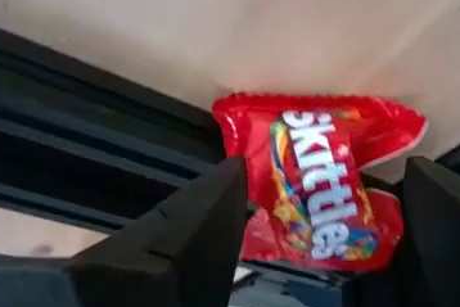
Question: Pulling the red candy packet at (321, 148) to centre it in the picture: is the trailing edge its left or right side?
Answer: right

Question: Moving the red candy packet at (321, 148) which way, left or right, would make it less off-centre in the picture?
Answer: left

